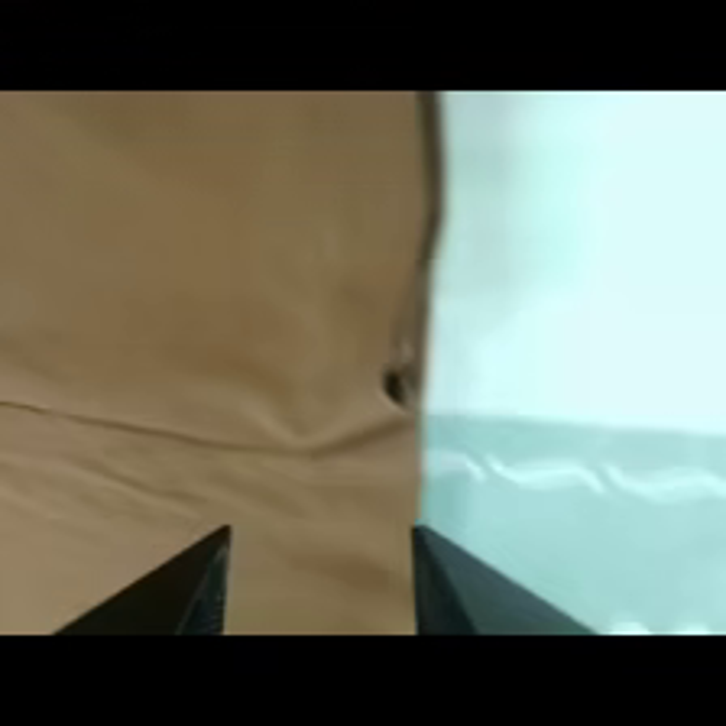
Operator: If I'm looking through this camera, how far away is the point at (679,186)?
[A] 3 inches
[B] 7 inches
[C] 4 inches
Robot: [B]
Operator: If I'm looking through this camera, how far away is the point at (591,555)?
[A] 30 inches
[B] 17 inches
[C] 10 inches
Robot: [C]
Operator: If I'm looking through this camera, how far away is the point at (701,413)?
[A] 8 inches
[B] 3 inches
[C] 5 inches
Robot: [A]
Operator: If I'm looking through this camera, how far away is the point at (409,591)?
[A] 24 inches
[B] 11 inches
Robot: [B]
